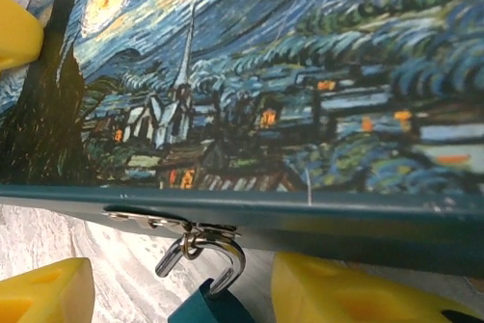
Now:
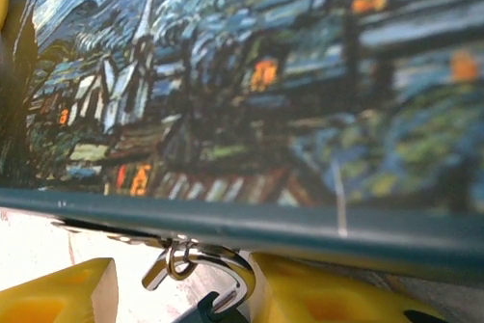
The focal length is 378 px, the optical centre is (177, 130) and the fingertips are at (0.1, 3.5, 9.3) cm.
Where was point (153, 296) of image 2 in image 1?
[160, 282]
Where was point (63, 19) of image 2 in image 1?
[107, 60]
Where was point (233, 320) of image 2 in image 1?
[226, 296]
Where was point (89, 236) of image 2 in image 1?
[91, 235]
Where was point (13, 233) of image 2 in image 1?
[12, 236]
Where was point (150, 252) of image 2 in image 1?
[162, 243]
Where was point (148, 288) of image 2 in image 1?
[161, 275]
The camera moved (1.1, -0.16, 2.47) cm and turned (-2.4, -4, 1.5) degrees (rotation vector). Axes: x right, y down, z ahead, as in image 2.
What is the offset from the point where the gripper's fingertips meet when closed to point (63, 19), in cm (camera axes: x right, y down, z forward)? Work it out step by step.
Same point in image 1: (107, 60)
Lens distortion: small
Without the rotation = (107, 60) rotated by (2.4, 4, -1.5) degrees = (132, 46)
Shift in x = 132 - 63 = 69 px
Pixels from centre = 132 - 177 = -45 px
Depth = (focal length * move right - pixels from centre * move ahead) / shift = (378 * 1.1 - (-45) * 2.47) / 69 = (415.8 - (-111.15)) / 69 = 526.95 / 69 = 7.6 cm
Right of the camera = (x - centre x) * depth / focal length = (63 - 177) * 7.6 / 378 = -2.3 cm
Down from the camera = (y - centre y) * depth / focal length = (19 - 130) * 7.6 / 378 = -2.2 cm
Offset = (right, down, depth) - fingertips = (-2.3, -2.2, 7.6) - (0.1, 3.5, 9.3) = (-2.4, -5.7, -1.7) cm
Is that point where the fingertips would close? no
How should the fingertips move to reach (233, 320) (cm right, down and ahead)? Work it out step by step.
Same point in image 1: (226, 296)
Lens distortion: small
Without the rotation = (226, 296) rotated by (2.4, 4, -1.5) degrees = (256, 278)
Shift in y = 278 - 320 = -42 px
Pixels from centre = 278 - 130 = 148 px
Depth = (focal length * move down - pixels from centre * move ahead) / shift = (378 * (-0.16) - 148 * 2.47) / (-42) = (-60.48 - 365.56) / (-42) = -426.04 / (-42) = 10.1 cm
Right of the camera = (x - centre x) * depth / focal length = (233 - 177) * 10.1 / 378 = 1.5 cm
Down from the camera = (y - centre y) * depth / focal length = (320 - 130) * 10.1 / 378 = 5.1 cm
Offset = (right, down, depth) - fingertips = (1.5, 5.1, 10.1) - (0.1, 3.5, 9.3) = (1.4, 1.6, 0.8) cm
Is that point where the fingertips would close? maybe
